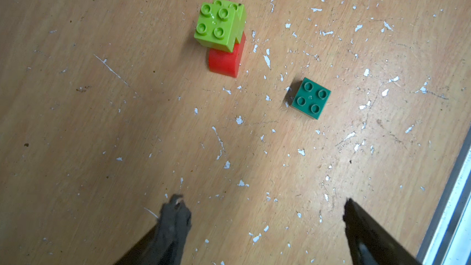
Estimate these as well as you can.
Q1. If this photo were rotated 90 degrees clockwise, would the dark green brick at (310, 98) end up nearer the bottom or top?
(a) top (b) bottom
A1. b

Q2. If the gripper needs to retreat from the red brick at (224, 61), does it go left or right from the camera's viewpoint?
(a) left (b) right
A2. b

Q3. If a plate must go to the left of both the dark green brick at (310, 98) and the red brick at (224, 61) in the image, which one must it go beside, the dark green brick at (310, 98) or the red brick at (224, 61)?
(a) the dark green brick (b) the red brick
A3. b

